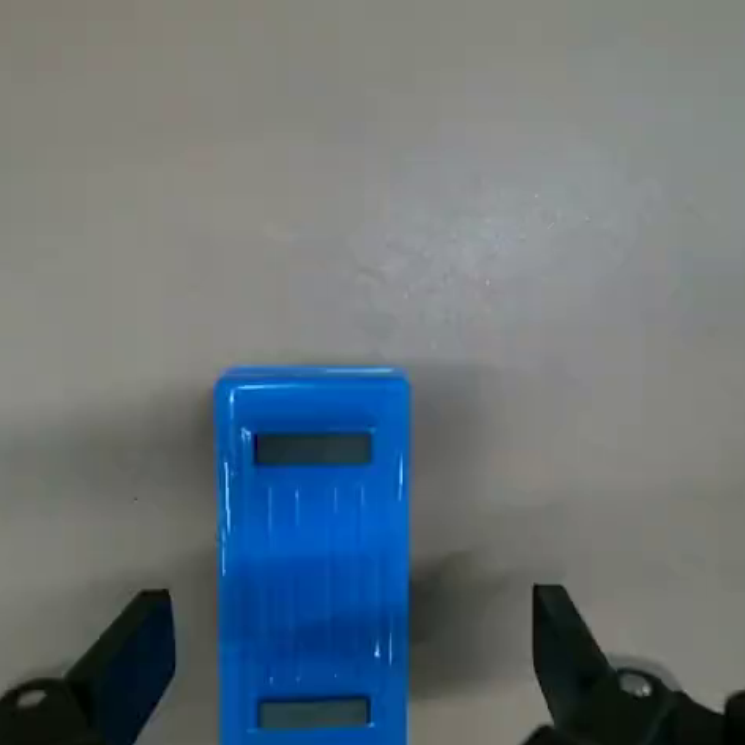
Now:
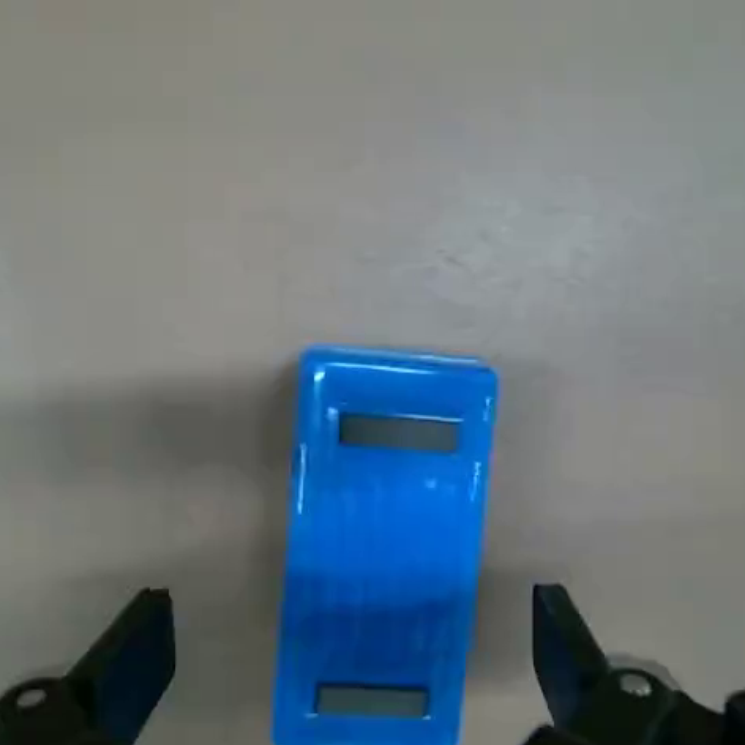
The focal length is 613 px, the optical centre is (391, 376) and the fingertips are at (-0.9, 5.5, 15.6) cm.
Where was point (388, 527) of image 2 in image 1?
[313, 541]
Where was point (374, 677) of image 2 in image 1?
[314, 689]
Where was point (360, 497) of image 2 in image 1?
[282, 515]
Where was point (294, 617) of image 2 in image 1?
[231, 636]
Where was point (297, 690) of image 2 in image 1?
[240, 706]
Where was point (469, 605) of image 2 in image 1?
[401, 612]
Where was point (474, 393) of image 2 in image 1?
[385, 402]
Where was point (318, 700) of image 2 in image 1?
[260, 715]
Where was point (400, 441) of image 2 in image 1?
[315, 455]
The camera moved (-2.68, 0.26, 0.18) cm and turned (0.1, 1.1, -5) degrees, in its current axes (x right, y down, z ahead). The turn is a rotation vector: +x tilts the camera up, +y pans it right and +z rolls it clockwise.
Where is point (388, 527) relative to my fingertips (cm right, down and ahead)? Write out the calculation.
Match in image 1: (313, 541)
Lens distortion: small
Without the rotation = (313, 541) rotated by (-0.1, -1.1, 5) degrees = (287, 535)
Parallax in x = 287 - 388 = -101 px
Pixels from centre = 287 - 391 = -104 px
Depth = (focal length × move right - pixels from centre × move ahead) / parallax = (613 × (-2.68) - (-104) × 0.18) / (-101) = (-1642.84 - (-18.72)) / (-101) = -1624.12 / (-101) = 16.1 cm
Right of the camera = (x - centre x) × depth / focal length = (388 - 391) × 16.1 / 613 = -0.1 cm
Down from the camera = (y - centre y) × depth / focal length = (527 - 376) × 16.1 / 613 = 4.0 cm
From the fingertips = (right, down, depth) - fingertips = (-0.1, 4.0, 16.1) - (-0.9, 5.5, 15.6) = (0.8, -1.5, 0.5) cm
Between the fingers? maybe
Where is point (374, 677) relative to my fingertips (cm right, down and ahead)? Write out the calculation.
Match in image 1: (314, 689)
Lens distortion: small
Without the rotation = (314, 689) rotated by (-0.1, -1.1, 5) degrees = (275, 683)
Parallax in x = 275 - 374 = -99 px
Pixels from centre = 275 - 391 = -116 px
Depth = (focal length × move right - pixels from centre × move ahead) / parallax = (613 × (-2.68) - (-116) × 0.18) / (-99) = (-1642.84 - (-20.88)) / (-99) = -1621.96 / (-99) = 16.4 cm
Right of the camera = (x - centre x) × depth / focal length = (374 - 391) × 16.4 / 613 = -0.5 cm
Down from the camera = (y - centre y) × depth / focal length = (677 - 376) × 16.4 / 613 = 8.1 cm
From the fingertips = (right, down, depth) - fingertips = (-0.5, 8.1, 16.4) - (-0.9, 5.5, 15.6) = (0.4, 2.6, 0.8) cm
Between the fingers? no
